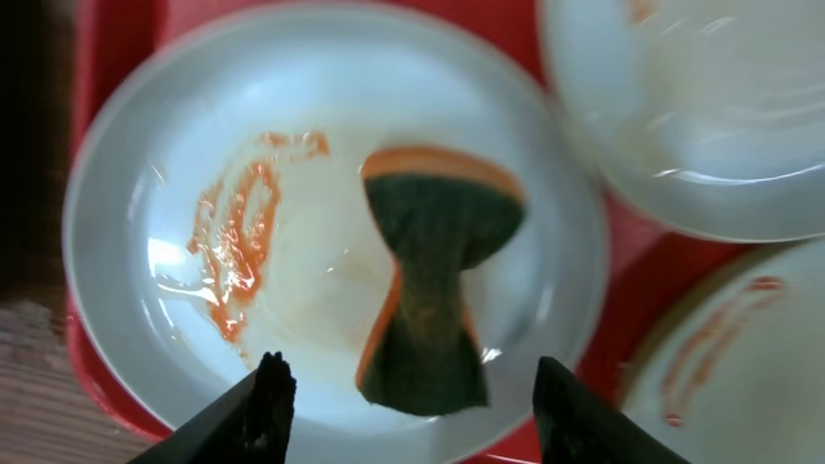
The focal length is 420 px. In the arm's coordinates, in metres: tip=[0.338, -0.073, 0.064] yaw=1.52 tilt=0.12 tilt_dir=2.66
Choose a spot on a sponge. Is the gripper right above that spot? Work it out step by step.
Sponge: pixel (445, 199)
Spot straight below the gripper: (403, 293)
Offset right in the image ≈ 0.012 m
Offset up in the image ≈ 0.032 m
Image right, in the arm's axes = (cos(yaw), sin(yaw)) = (cos(1.52), sin(1.52)) = (0.051, 0.999)
Image up, in the arm's axes = (-sin(yaw), cos(yaw)) = (-0.999, 0.051)
Move = offset right × image right + offset up × image up = 0.012 × (0.051, 0.999) + 0.032 × (-0.999, 0.051) = (-0.031, 0.014) m
Target = tip + move = (0.338, -0.073) + (-0.031, 0.014) = (0.307, -0.059) m
Length of the move = √((-0.031)² + 0.014²) = 0.034 m
Lined up (within 0.02 m)? 0.034 ≥ 0.02, so no
